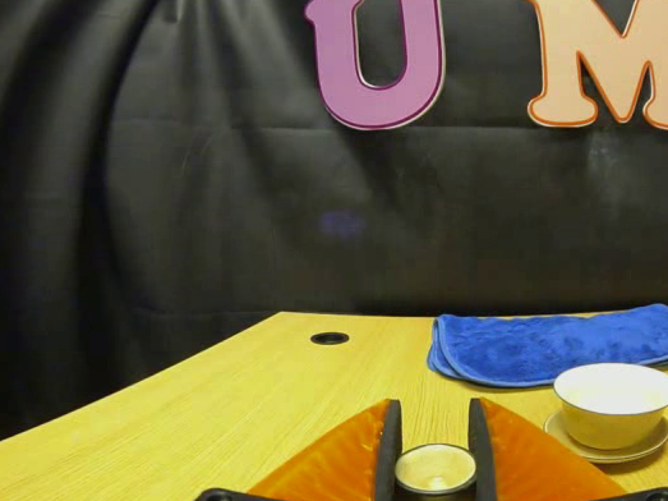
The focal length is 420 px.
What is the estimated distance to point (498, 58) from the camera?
1.773 feet

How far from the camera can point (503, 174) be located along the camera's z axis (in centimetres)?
57.2

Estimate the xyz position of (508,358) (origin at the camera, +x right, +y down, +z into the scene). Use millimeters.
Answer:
(169, 126, 368)

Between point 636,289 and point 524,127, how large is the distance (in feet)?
1.192

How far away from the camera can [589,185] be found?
1.741ft

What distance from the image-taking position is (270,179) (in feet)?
2.272

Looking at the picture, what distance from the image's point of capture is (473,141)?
0.577 m

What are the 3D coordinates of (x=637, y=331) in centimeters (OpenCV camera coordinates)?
(33.5, 11.3, 35.9)

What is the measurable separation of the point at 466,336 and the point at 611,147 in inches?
16.14

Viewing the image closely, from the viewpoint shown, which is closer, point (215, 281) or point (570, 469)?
point (570, 469)

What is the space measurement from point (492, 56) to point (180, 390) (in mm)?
670

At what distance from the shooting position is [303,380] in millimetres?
415

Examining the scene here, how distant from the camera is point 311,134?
2.189ft

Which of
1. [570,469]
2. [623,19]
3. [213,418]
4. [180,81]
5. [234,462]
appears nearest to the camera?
[570,469]

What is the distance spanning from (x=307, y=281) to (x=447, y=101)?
40.8 centimetres

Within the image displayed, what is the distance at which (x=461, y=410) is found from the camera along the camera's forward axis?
31.2 cm

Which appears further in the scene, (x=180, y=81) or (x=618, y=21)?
(x=180, y=81)

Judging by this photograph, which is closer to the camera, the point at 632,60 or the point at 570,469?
the point at 570,469

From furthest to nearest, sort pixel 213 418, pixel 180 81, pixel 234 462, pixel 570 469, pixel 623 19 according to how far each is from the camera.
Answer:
pixel 180 81 → pixel 623 19 → pixel 213 418 → pixel 234 462 → pixel 570 469

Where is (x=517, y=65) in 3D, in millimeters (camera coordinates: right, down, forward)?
(275, -334, 533)

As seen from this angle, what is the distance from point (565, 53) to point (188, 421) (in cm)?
73.8

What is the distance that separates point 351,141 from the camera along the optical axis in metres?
0.645

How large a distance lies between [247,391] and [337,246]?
351 millimetres
